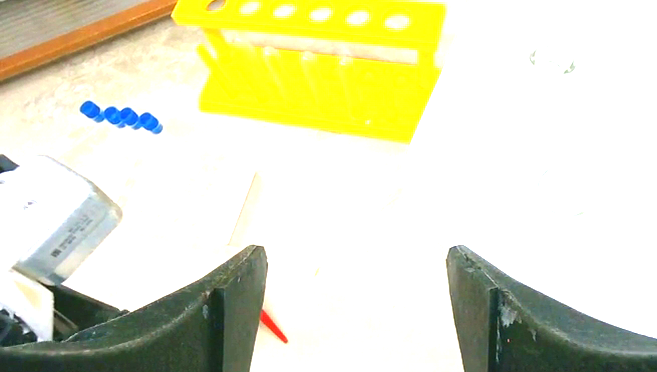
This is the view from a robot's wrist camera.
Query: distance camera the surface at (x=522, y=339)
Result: 3.1 inches
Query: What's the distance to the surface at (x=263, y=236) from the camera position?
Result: 15.2 inches
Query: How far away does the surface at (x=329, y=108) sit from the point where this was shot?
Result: 16.0 inches
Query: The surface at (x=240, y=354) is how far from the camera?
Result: 4.6 inches
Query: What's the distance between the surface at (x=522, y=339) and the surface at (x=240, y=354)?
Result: 2.9 inches
